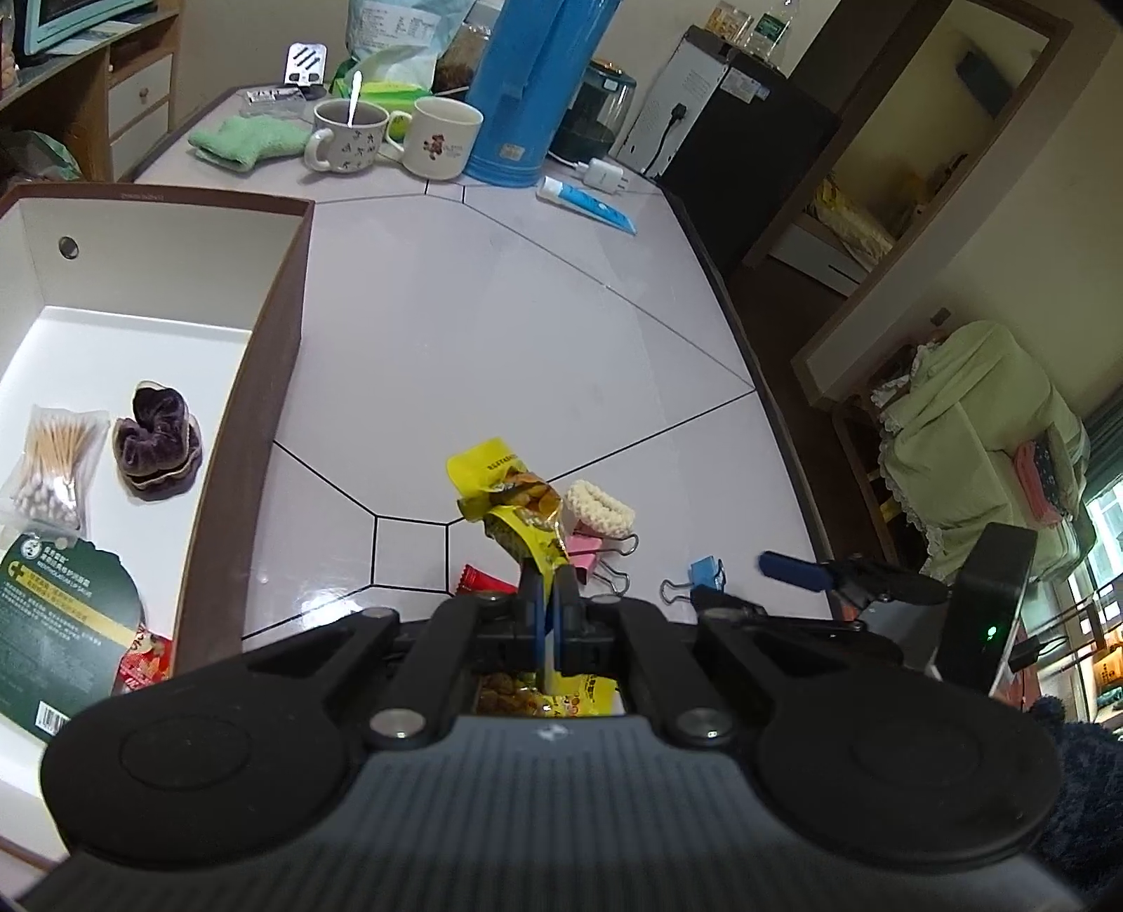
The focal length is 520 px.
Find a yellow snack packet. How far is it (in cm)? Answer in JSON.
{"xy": [500, 492], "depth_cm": 15.3}
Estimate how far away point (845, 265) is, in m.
3.026
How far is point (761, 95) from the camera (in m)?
0.780
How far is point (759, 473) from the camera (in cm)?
47.0
